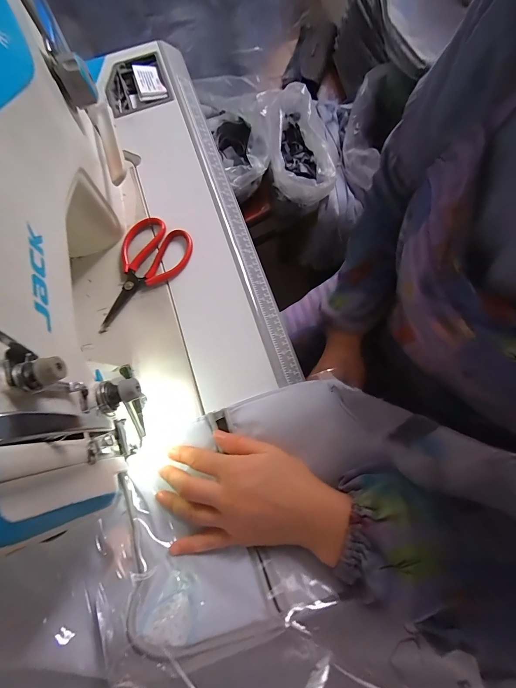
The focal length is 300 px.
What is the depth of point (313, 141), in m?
0.668
